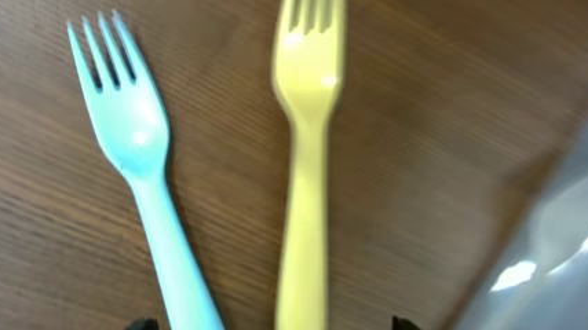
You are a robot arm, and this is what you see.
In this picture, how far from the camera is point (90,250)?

The depth is 0.17 meters.

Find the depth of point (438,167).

It's about 0.20 meters away.

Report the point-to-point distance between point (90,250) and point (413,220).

I get 0.14 meters.

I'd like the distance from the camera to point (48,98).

The camera is 0.16 meters from point (48,98).

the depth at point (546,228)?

0.21 meters or so.

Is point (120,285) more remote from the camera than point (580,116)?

No

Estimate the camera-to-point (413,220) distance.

0.20 meters, roughly.

